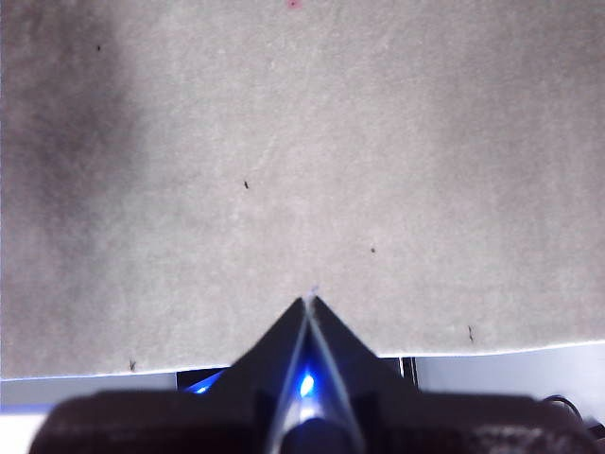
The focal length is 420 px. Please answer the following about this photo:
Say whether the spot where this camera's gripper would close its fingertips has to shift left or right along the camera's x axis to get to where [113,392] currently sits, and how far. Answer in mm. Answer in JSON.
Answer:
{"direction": "left", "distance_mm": 26}

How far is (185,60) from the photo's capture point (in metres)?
0.323

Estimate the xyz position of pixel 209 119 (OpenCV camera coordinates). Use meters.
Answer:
(-0.075, -0.079, 0.319)

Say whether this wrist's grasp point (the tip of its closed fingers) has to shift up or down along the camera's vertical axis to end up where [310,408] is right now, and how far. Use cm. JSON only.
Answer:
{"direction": "down", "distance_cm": 2.4}

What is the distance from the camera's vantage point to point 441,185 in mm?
282

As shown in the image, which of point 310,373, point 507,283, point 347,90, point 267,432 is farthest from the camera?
point 347,90

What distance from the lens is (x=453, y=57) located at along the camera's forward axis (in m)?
0.283

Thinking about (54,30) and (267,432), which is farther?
(54,30)

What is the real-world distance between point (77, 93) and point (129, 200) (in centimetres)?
9.8

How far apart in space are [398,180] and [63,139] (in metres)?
0.266

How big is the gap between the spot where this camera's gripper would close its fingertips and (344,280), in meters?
0.162

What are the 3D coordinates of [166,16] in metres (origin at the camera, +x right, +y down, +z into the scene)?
(-0.109, -0.160, 0.327)

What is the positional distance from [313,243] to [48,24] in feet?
0.934

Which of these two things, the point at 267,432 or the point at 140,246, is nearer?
the point at 267,432

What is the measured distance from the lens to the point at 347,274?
0.294 m

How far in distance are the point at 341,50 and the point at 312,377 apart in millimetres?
247

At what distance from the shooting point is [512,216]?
0.273 metres

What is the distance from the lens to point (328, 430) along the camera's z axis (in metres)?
0.093

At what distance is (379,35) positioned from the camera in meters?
0.294

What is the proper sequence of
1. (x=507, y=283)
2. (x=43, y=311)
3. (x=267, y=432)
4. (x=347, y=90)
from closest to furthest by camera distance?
1. (x=267, y=432)
2. (x=507, y=283)
3. (x=347, y=90)
4. (x=43, y=311)

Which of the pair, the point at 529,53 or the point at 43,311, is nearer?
the point at 529,53

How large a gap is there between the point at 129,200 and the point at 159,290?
74 mm

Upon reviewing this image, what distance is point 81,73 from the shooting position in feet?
1.120

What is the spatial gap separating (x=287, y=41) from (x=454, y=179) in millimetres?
153

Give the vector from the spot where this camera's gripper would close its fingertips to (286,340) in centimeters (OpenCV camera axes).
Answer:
(-0.5, 0.1, -3.3)

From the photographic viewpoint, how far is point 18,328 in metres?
0.347

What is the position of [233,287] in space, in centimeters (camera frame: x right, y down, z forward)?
(-5.6, 4.5, 31.1)
